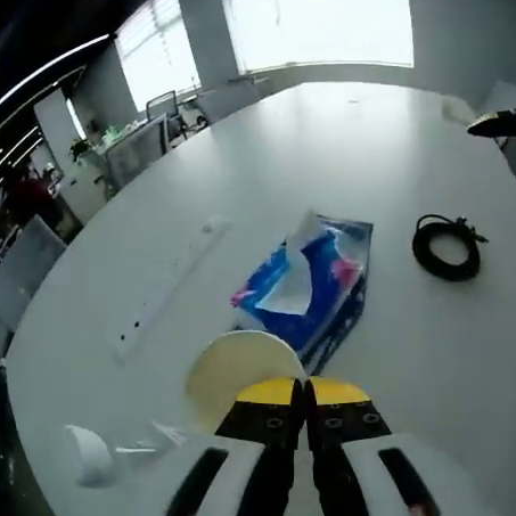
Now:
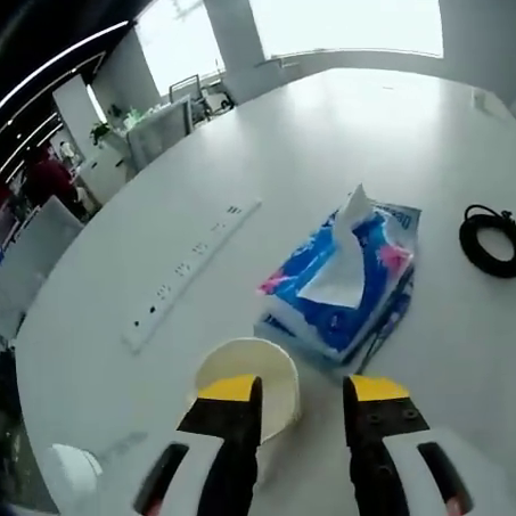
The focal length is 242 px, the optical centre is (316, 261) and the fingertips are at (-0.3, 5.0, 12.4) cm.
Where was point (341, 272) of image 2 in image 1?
[292, 286]
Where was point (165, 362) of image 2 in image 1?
[151, 369]
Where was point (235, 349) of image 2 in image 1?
[219, 352]
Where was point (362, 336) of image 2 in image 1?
[317, 340]
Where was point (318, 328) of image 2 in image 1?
[276, 334]
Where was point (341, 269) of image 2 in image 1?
[292, 283]
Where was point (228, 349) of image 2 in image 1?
[213, 352]
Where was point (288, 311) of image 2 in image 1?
[251, 320]
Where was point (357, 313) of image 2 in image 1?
[313, 320]
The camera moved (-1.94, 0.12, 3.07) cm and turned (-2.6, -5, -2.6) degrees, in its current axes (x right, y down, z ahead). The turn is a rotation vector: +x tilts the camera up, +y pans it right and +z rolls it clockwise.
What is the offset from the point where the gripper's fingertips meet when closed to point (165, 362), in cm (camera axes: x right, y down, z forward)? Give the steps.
Same point in image 1: (151, 369)
Lens distortion: too large to triangulate
Estimated depth ≈ 23.3 cm
Right of the camera ≈ -18.2 cm
Down from the camera ≈ 12.2 cm
Offset = (right, down, depth) - fingertips = (-18.2, 12.2, 23.3) - (-0.3, 5.0, 12.4) = (-17.9, 7.2, 10.9) cm
Would closing now pinch that exact spot? no
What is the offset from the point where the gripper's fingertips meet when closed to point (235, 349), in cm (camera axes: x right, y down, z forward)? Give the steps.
Same point in image 1: (219, 352)
Lens distortion: too large to triangulate
Estimated depth ≈ 14.5 cm
Right of the camera ≈ -5.3 cm
Down from the camera ≈ 5.7 cm
Offset = (right, down, depth) - fingertips = (-5.3, 5.7, 14.5) - (-0.3, 5.0, 12.4) = (-5.0, 0.7, 2.1) cm
Would closing now pinch that exact spot? no
